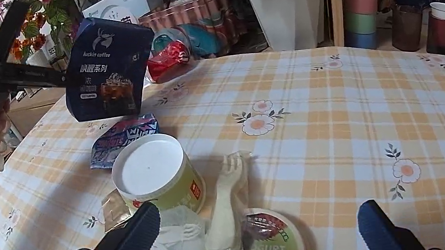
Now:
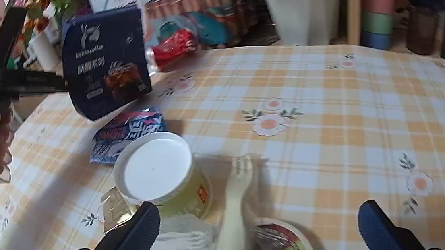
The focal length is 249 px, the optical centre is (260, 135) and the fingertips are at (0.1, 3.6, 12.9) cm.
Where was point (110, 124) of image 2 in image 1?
[109, 133]
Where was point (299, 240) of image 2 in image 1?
[286, 226]
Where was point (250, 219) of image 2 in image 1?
[240, 209]
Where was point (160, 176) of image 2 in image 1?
[155, 173]
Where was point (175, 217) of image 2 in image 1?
[169, 211]
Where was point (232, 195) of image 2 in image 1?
[222, 188]
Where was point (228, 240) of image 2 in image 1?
[218, 228]
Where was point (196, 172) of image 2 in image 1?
[189, 168]
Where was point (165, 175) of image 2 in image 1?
[159, 172]
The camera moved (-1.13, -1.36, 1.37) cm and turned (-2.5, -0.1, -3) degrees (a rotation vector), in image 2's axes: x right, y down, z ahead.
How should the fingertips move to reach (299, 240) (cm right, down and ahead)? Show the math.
Match in image 1: (286, 226)
Lens distortion: too large to triangulate
Estimated depth: about 16.5 cm
Right of the camera: about 2.8 cm
Down from the camera: about 7.5 cm
From the fingertips = (right, down, depth) - fingertips = (2.8, 7.5, 16.5) - (0.1, 3.6, 12.9) = (2.7, 3.9, 3.6) cm
If I closed now, would that point be between the fingertips? no
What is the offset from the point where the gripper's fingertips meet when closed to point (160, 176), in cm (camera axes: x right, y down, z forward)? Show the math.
Match in image 1: (155, 173)
Lens distortion: small
Corrected for the turn = (155, 173) rotated by (2.5, 0.1, 3) degrees = (155, 156)
Disparity in y = 156 - 176 = -20 px
Pixels from centre = 156 - 135 = 21 px
Depth = (focal length * move down - pixels from centre * move ahead) / disparity = (249 * (-1.36) - 21 * 1.37) / (-20) = (-338.64 - 28.77) / (-20) = -367.41 / (-20) = 18.4 cm
Right of the camera: about -7.8 cm
Down from the camera: about 3.3 cm
From the fingertips = (right, down, depth) - fingertips = (-7.8, 3.3, 18.4) - (0.1, 3.6, 12.9) = (-7.9, -0.3, 5.5) cm
If I closed now, would that point be between the fingertips? no
